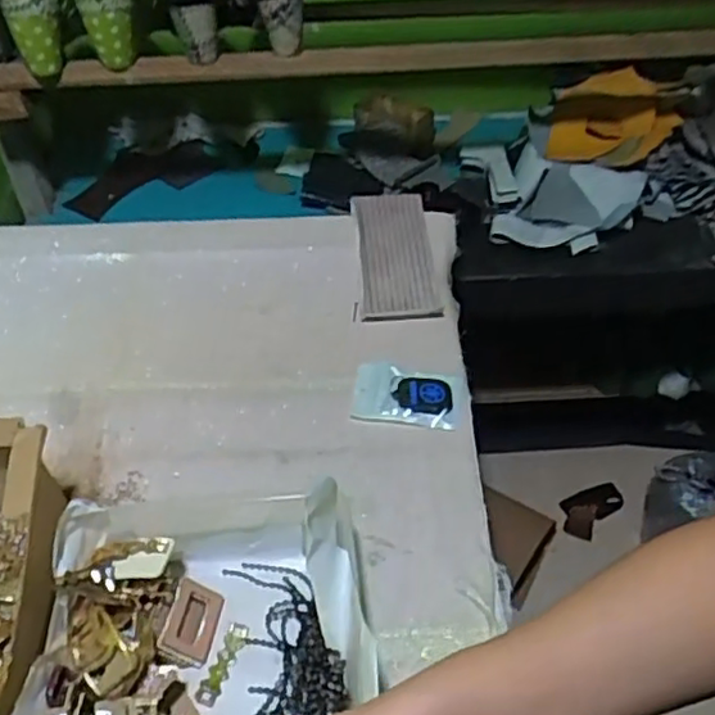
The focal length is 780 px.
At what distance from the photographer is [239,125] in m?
1.259

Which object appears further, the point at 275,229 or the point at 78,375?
the point at 275,229

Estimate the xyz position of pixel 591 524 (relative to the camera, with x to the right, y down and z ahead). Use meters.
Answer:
(0.417, 0.298, 1.397)

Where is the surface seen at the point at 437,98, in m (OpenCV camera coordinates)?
(0.124, -0.404, 1.212)

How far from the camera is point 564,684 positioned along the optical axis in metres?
0.342

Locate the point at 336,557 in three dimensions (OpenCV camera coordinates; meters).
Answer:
(-0.014, 0.134, 0.523)

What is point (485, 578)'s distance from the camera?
1.899 ft

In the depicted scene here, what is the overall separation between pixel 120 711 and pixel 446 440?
327mm

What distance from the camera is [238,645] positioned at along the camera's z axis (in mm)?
550

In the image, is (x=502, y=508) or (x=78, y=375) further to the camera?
(x=502, y=508)

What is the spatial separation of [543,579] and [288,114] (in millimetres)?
878

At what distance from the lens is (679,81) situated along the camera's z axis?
1058 millimetres

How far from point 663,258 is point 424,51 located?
394 mm

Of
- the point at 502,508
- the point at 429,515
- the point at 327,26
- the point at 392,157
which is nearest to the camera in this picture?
the point at 429,515

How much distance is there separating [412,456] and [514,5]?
68.9 centimetres

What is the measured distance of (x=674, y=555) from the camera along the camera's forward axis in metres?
0.372

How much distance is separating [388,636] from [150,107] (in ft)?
3.195

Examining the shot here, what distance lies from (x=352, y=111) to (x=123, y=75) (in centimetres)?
40.7

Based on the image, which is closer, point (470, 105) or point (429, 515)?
point (429, 515)

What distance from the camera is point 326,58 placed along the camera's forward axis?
2.913ft

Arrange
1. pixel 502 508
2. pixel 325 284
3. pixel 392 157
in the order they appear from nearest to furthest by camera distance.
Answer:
pixel 325 284, pixel 392 157, pixel 502 508

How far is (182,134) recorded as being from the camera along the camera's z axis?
124.2 cm

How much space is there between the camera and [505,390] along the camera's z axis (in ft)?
4.339
